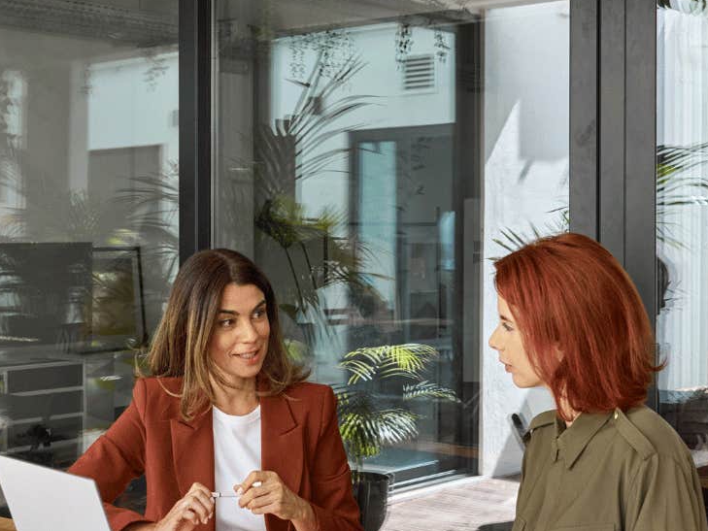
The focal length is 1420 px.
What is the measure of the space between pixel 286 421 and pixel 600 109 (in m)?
0.99

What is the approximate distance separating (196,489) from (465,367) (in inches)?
41.9

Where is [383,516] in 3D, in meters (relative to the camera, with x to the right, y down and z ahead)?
(0.07, 0.65, 3.64)

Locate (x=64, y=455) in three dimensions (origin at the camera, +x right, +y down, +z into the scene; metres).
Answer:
(-0.92, 0.61, 4.44)

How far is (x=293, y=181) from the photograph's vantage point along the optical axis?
3.81 meters

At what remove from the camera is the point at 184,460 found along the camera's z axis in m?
3.09

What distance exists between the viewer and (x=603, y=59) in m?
3.21

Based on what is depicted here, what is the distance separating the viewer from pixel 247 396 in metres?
3.15

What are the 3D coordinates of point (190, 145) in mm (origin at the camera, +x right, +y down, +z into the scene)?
(-470, -346, 4061)

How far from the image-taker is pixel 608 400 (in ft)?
7.67

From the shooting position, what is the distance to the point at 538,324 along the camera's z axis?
236 cm

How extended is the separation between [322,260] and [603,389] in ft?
4.86

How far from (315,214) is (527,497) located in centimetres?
142

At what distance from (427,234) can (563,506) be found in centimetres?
125

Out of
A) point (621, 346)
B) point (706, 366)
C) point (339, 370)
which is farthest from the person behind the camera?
point (339, 370)

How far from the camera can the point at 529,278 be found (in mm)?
2378

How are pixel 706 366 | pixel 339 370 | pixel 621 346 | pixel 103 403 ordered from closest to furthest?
1. pixel 621 346
2. pixel 706 366
3. pixel 339 370
4. pixel 103 403

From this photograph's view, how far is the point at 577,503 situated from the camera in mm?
2313

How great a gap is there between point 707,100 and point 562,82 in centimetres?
36

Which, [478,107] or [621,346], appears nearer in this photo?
[621,346]

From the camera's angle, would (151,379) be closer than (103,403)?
Yes

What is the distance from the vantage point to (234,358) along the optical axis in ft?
10.2
